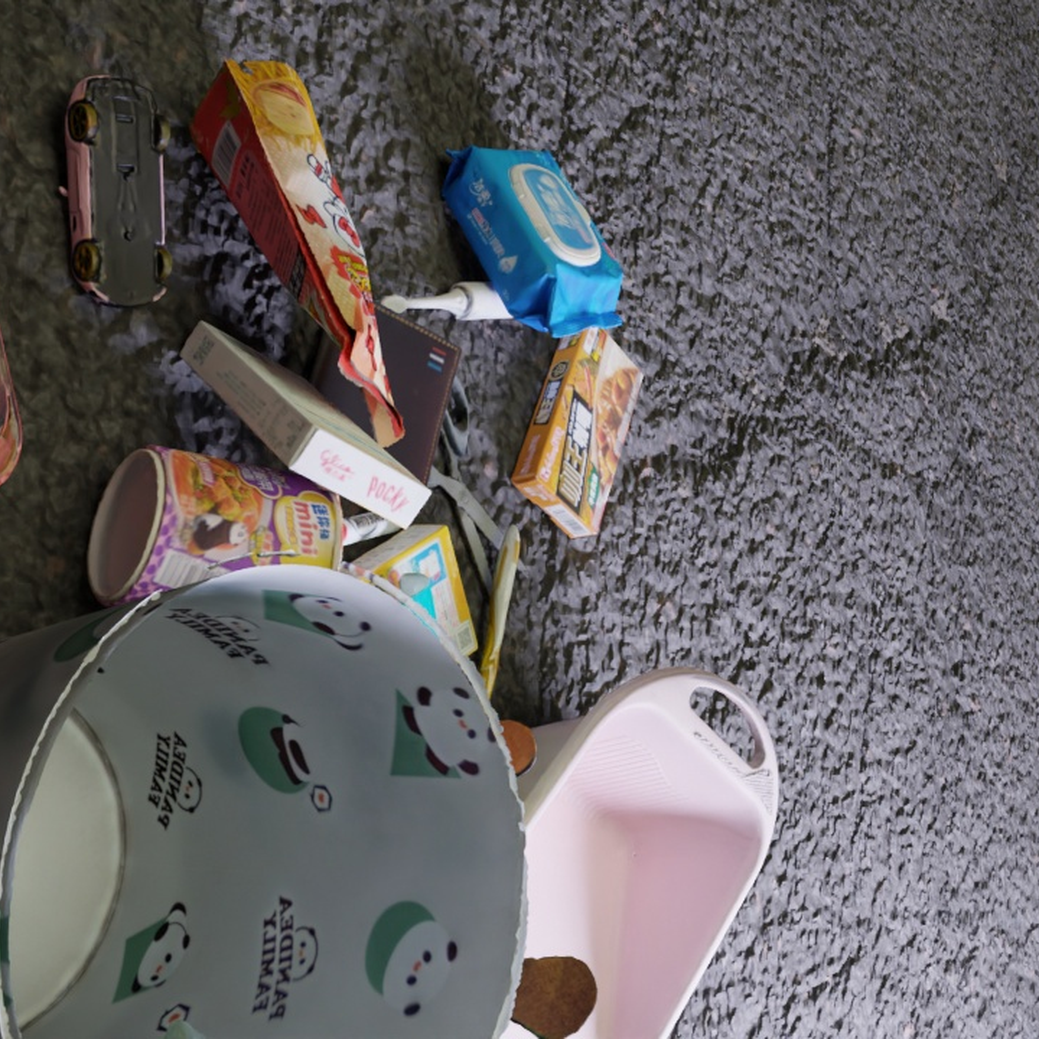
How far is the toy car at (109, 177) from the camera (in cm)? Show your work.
Endpoints: (113, 76), (118, 307)
Real span: about 12.4 cm
Span in pixels = sqrt((118 - 113)^2 + (307 - 76)^2) = 231 px
Focal length: about 1320 px
Depth = focal length * real span / span in pixels = 1320 * 12.4 / 231 = 70.9 cm
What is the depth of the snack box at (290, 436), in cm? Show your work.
Endpoints: (189, 334), (410, 525)
Real span: about 15.7 cm
Span in pixels = sqrt((410 - 189)^2 + (525 - 334)^2) = 292 px
Depth = focal length * real span / span in pixels = 1320 * 15.7 / 292 = 71.0 cm
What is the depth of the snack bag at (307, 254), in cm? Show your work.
Endpoints: (243, 61), (383, 446)
Real span: about 22.8 cm
Span in pixels = sqrt((383 - 243)^2 + (446 - 61)^2) = 410 px
Depth = focal length * real span / span in pixels = 1320 * 22.8 / 410 = 73.4 cm
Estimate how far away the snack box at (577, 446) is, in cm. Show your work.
Endpoints: (610, 333), (550, 518)
Real span: about 14.3 cm
Span in pixels = sqrt((610 - 550)^2 + (518 - 333)^2) = 194 px
Depth = focal length * real span / span in pixels = 1320 * 14.3 / 194 = 97.3 cm
